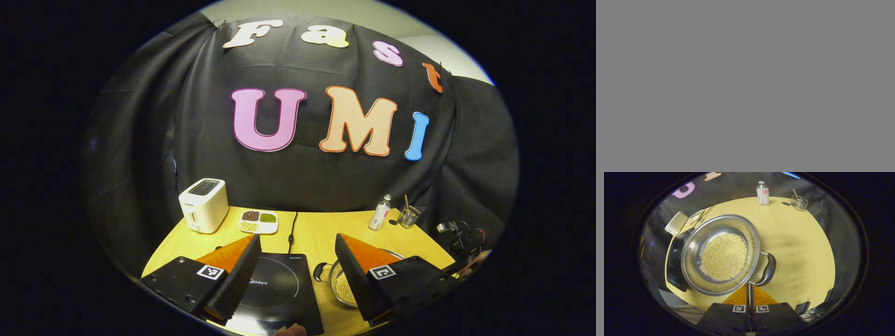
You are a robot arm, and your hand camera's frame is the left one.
1. How far is pixel (194, 150) from me, looking through this camera (cm)? Leave out the unit.
54.5
2. The white toaster near (204, 205) and pixel (377, 109): which one is nearer to the camera?
white toaster near (204, 205)
3. Is pixel (351, 120) further back in the scene than pixel (218, 213)?
yes
4. How far is pixel (333, 132) located from the white toaster near (204, 205) (cm)? Leave out the unit.
53.6
5. camera to pixel (362, 257) distance pls
(Unit: cm) Leave out the unit.
8.8
6. Please report the distance between the lens and pixel (333, 132). (Unit: cm) Leave out the unit.
54.4
